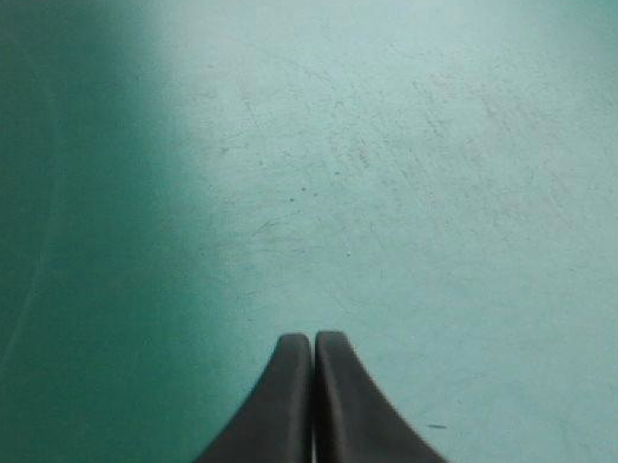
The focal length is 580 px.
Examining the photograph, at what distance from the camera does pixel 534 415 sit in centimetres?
28.6

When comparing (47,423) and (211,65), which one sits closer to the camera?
(47,423)

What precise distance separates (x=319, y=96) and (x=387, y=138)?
79mm

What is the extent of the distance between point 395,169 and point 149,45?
28.3cm

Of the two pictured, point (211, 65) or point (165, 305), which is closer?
point (165, 305)

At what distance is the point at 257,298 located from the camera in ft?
1.11

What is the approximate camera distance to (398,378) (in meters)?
0.30

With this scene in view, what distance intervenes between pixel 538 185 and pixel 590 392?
0.509 feet

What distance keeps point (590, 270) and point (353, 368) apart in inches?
11.60

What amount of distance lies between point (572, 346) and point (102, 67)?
0.44 meters

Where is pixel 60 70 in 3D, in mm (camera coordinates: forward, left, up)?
(523, 222, 145)

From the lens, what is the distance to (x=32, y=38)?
565mm

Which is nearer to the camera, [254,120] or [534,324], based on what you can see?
[534,324]

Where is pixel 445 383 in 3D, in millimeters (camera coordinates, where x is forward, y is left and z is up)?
(299, -69, -77)

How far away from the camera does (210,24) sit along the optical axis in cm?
57.8

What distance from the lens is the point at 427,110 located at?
467mm

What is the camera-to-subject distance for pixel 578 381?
0.30 metres

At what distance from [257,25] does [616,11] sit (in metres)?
0.35

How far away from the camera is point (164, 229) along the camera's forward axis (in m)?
0.38

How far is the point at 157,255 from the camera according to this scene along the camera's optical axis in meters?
0.36

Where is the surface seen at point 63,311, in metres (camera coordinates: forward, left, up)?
(0.336, 0.140, -0.046)
